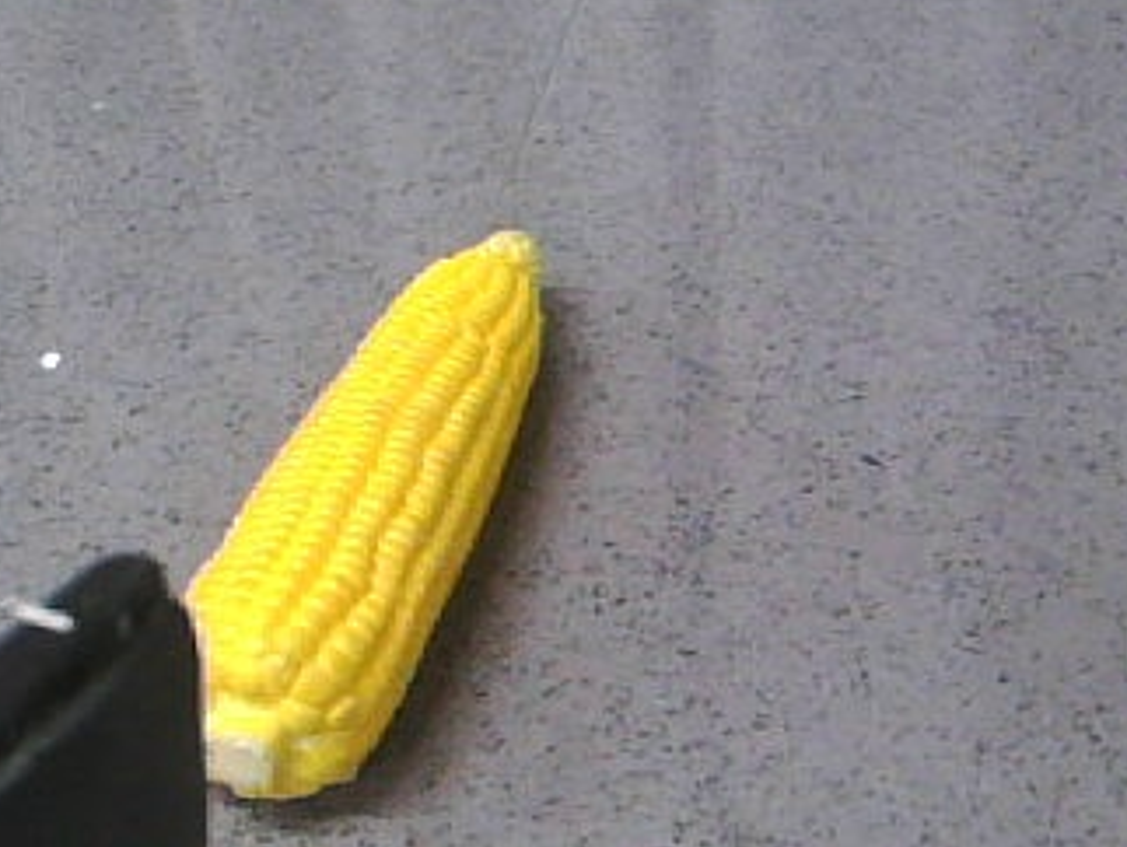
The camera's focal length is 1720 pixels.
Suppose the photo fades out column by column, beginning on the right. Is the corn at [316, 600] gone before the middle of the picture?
no
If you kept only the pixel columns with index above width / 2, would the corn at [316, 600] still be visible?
no
